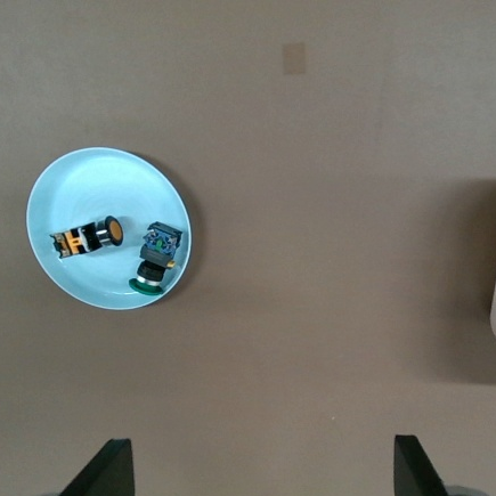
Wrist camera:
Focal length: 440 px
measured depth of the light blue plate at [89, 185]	19.5 inches.
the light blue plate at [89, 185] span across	7.4 inches.
